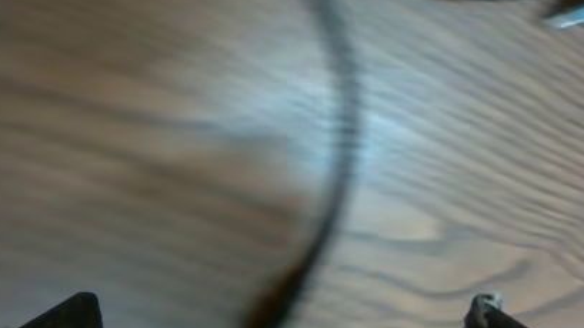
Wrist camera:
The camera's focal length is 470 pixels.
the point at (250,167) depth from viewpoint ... 14.4 centimeters.
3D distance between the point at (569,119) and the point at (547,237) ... 4.4 centimeters.
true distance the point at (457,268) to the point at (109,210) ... 11.8 centimeters.
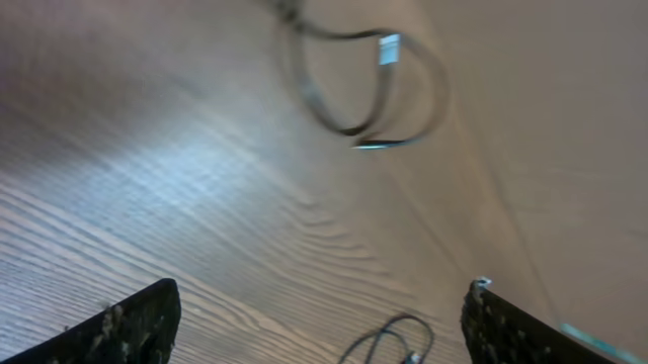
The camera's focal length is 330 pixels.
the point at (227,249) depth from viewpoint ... 29.8 centimeters.
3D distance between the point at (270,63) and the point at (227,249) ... 17.1 centimeters.
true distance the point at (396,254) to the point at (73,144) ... 37.3 centimeters.
